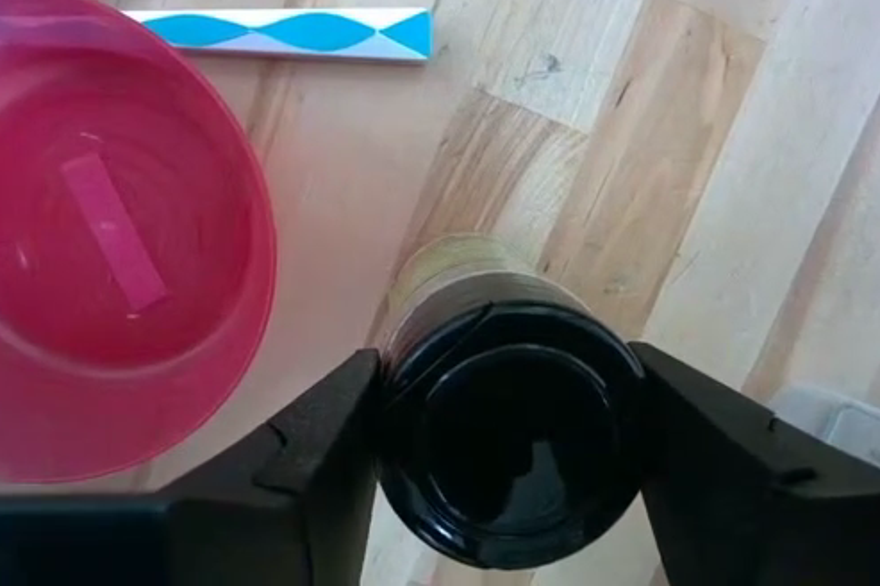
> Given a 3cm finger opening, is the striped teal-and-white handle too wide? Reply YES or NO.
NO
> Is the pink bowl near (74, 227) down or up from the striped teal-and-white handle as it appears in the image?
down
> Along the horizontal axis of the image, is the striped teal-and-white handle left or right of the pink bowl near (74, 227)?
right
